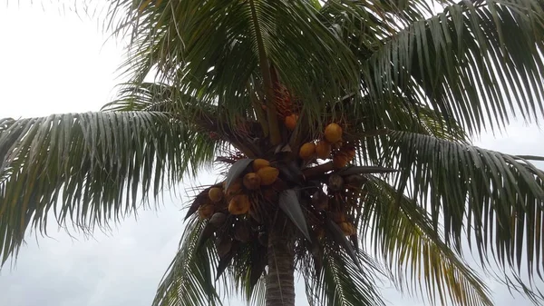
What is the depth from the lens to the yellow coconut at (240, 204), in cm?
398.8
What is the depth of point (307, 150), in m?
4.094
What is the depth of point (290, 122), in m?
4.234
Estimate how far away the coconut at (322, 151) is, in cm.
407.4
